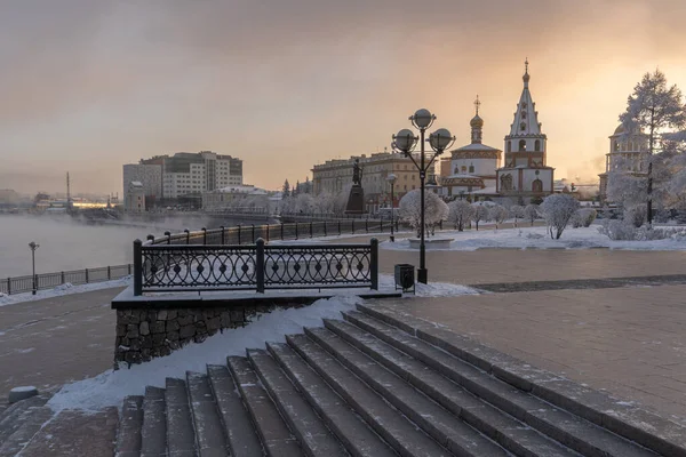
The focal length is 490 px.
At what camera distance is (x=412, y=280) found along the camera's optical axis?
9820 mm

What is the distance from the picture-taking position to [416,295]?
32.0 feet

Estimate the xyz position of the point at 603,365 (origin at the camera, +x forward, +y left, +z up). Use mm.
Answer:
(5273, -2774, -1457)

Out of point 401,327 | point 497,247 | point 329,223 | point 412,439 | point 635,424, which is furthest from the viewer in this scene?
point 329,223

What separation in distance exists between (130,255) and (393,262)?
48.4 m

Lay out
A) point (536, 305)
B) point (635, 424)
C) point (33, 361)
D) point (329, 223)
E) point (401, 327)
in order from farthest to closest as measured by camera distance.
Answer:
point (329, 223) > point (33, 361) > point (536, 305) > point (401, 327) > point (635, 424)

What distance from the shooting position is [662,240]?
22.4m

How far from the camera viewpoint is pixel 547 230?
3397 centimetres

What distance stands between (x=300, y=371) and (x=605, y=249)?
18.3 metres

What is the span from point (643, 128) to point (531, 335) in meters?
28.0

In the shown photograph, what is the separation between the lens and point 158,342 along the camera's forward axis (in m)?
8.77

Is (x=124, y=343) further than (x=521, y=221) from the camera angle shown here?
No

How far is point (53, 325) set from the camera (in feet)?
58.0

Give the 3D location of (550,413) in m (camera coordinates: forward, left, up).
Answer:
(4.25, -1.78, -1.59)

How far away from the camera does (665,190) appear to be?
1089 inches

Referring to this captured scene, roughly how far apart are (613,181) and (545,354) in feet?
89.7

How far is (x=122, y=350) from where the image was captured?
28.5ft

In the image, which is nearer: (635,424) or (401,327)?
(635,424)

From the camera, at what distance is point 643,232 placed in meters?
24.3

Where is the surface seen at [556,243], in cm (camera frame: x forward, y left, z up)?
(2256, -973, -70)

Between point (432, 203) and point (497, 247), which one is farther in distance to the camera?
point (432, 203)

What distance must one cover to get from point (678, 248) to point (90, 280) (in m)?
31.7

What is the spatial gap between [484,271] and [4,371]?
12.2 metres
